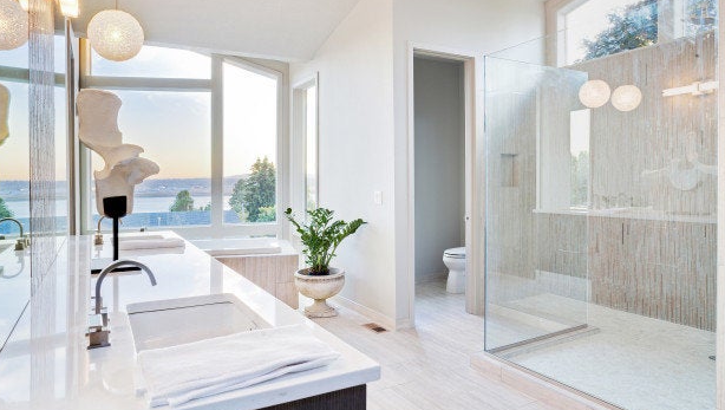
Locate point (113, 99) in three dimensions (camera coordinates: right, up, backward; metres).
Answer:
(-1.14, 0.48, -2.24)

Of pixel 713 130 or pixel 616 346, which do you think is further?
pixel 616 346

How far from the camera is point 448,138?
19.1 feet

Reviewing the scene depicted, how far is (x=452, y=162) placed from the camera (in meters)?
5.89

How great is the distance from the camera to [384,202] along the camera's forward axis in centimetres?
391

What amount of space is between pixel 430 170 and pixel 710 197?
148 inches

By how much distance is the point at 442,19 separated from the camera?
13.0 ft

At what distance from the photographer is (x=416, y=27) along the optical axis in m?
3.83

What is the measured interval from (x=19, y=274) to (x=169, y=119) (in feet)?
15.9

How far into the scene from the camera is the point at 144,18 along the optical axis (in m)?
4.11

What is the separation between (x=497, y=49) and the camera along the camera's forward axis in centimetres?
426

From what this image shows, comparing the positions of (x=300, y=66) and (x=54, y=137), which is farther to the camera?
(x=300, y=66)

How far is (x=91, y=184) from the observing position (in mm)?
5292

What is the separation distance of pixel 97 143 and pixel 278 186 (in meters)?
3.86

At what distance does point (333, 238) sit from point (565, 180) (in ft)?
6.41

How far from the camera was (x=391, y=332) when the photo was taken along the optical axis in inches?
146

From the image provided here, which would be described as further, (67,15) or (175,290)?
(67,15)

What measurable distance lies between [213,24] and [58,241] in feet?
8.67

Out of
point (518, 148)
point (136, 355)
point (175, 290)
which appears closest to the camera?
point (136, 355)

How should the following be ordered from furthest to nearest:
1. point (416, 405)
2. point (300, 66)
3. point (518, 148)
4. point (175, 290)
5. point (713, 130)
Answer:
point (300, 66), point (518, 148), point (416, 405), point (713, 130), point (175, 290)

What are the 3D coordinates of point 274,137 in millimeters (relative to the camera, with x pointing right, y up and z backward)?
(-1085, 831, -6018)

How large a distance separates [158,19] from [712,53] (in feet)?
12.9

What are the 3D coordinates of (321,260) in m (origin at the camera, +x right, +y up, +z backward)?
(-0.35, -0.48, -4.19)
